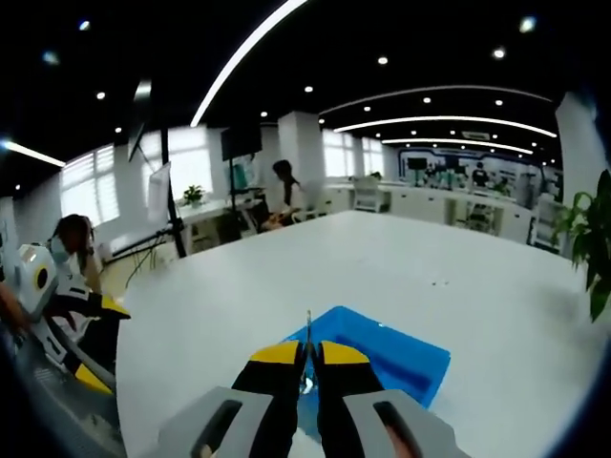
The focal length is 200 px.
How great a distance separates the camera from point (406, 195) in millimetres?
2437

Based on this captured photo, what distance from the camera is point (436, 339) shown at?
234mm

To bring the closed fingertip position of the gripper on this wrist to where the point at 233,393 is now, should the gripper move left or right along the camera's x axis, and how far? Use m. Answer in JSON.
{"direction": "left", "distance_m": 0.029}

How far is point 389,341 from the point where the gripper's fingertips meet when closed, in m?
0.139

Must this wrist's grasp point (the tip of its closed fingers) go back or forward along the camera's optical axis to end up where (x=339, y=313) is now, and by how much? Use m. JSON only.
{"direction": "forward", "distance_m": 0.135}

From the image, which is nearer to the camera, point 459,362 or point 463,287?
point 459,362

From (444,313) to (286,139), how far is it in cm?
465.1

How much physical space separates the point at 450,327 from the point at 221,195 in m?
4.828

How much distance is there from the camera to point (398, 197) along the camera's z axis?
254.2 cm

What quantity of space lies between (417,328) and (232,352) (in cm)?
28.5

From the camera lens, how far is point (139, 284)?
44.6 centimetres

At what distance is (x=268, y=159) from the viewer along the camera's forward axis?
4.759 metres

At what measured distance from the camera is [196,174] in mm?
3825

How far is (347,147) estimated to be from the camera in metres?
5.507

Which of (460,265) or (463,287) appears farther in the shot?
(460,265)

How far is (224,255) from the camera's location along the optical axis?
63.7cm

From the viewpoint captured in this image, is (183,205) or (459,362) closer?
(459,362)

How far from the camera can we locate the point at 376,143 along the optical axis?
558.0cm

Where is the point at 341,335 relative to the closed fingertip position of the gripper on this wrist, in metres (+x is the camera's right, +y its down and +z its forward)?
(0.043, 0.066, 0.138)

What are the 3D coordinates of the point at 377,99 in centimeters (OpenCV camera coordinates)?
(146.7, -306.8, 327.6)

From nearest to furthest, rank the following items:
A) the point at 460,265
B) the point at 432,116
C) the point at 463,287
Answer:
the point at 463,287, the point at 460,265, the point at 432,116

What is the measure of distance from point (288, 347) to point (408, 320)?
0.269 meters

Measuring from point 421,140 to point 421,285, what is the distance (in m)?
6.212

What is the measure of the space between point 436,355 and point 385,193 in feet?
9.669

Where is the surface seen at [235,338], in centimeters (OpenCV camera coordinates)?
(-11.5, 14.8, 28.2)

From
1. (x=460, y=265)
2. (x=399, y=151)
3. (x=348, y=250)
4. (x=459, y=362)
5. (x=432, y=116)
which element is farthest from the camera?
(x=399, y=151)

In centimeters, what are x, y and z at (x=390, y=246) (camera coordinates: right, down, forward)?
(25.8, 0.6, 59.4)
